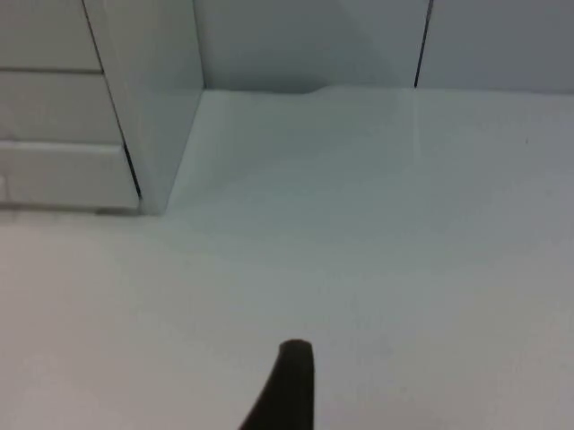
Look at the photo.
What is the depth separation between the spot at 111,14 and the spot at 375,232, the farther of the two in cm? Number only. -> 13.5
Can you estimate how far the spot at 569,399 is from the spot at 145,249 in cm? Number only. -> 39.8
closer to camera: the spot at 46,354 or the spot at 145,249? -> spot at 46,354
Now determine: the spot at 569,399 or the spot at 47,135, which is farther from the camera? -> spot at 47,135
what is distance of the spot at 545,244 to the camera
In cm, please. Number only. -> 54.3
